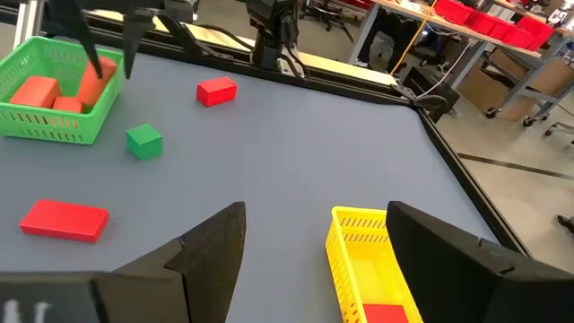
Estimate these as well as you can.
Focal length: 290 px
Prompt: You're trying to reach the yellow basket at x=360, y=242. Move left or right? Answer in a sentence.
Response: In the photo, the yellow basket at x=360, y=242 is found to the right of the gripper.

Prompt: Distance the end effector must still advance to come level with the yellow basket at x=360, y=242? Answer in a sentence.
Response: In the gripper's forward direction, the gap from the tips to the yellow basket at x=360, y=242 measures 195 millimeters.

